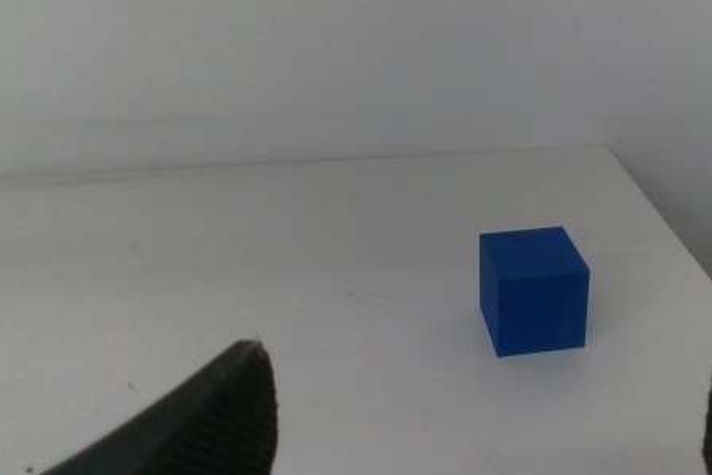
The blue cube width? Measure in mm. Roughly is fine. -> Approx. 62 mm
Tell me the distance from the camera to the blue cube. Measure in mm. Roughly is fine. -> Approx. 385 mm
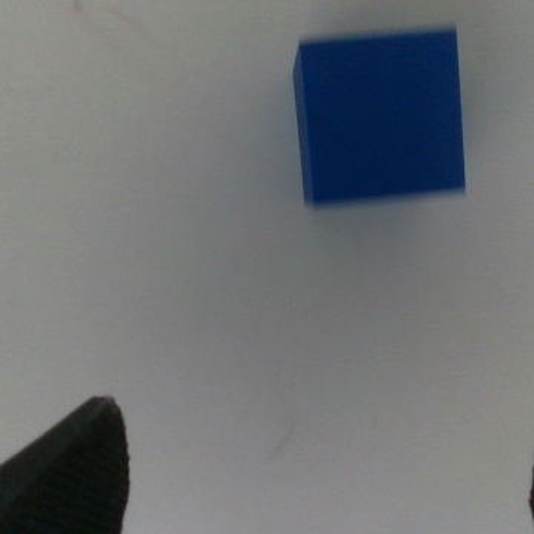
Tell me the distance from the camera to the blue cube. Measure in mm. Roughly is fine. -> Approx. 213 mm
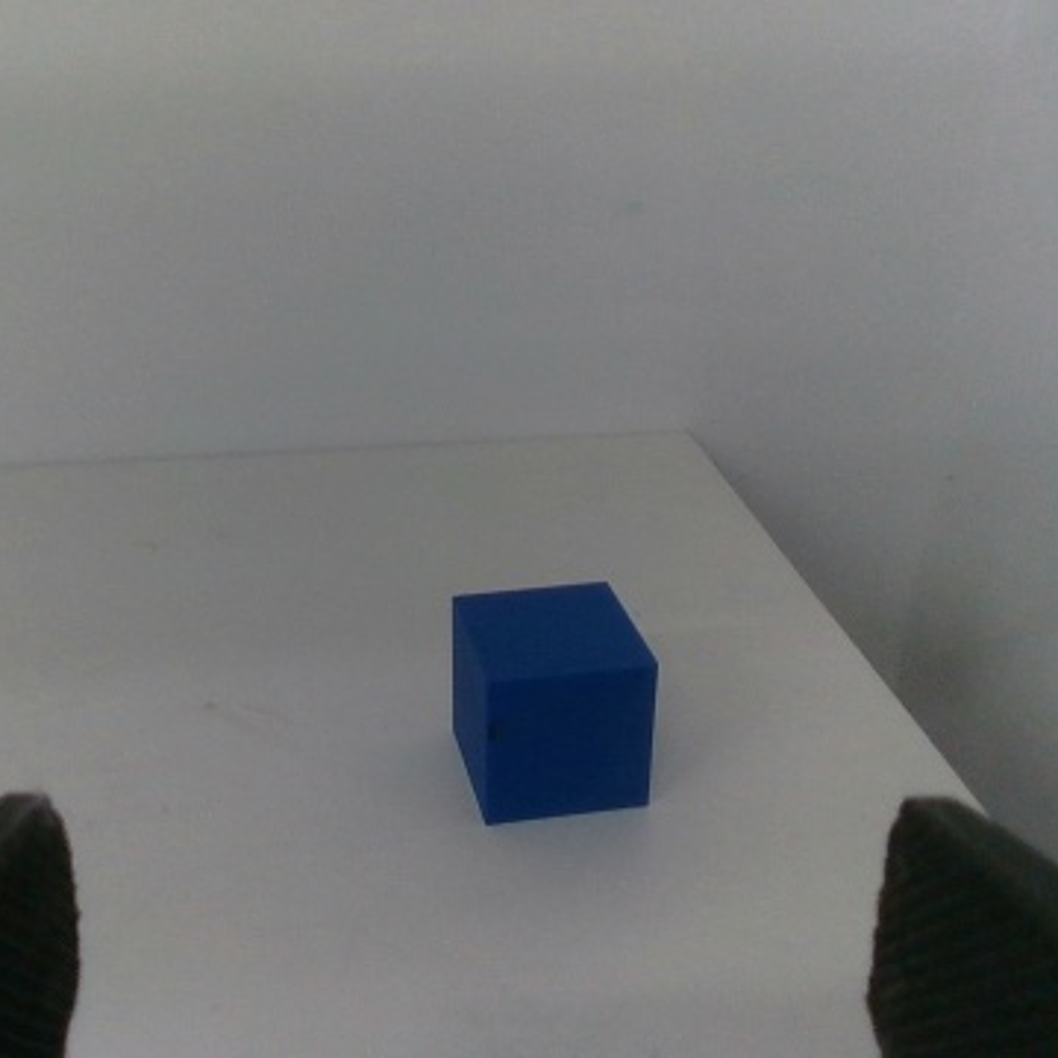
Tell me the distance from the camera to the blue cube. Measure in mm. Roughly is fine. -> Approx. 386 mm
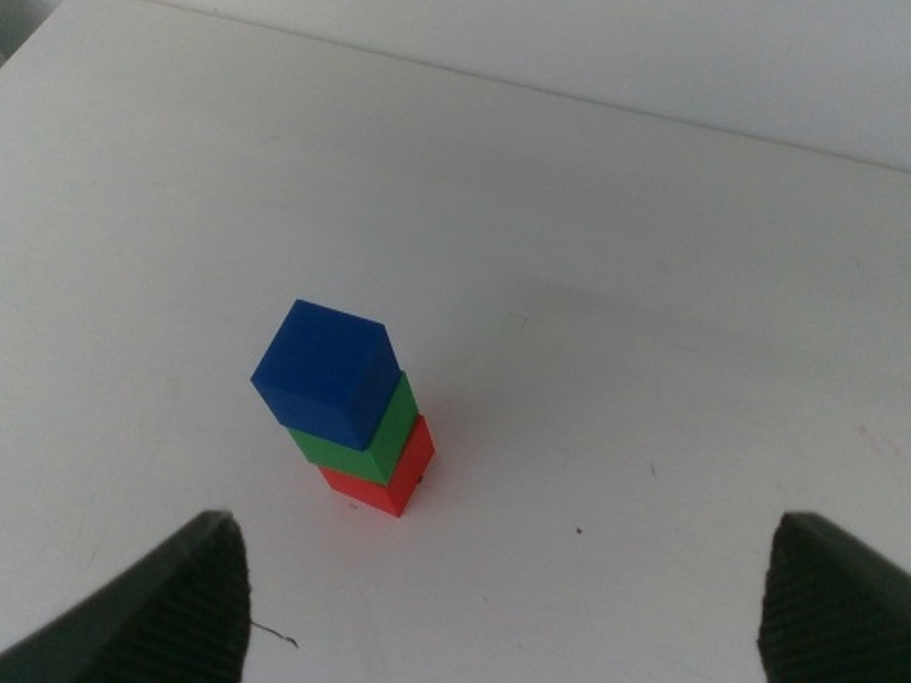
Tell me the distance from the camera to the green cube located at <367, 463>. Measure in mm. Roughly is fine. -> Approx. 458 mm
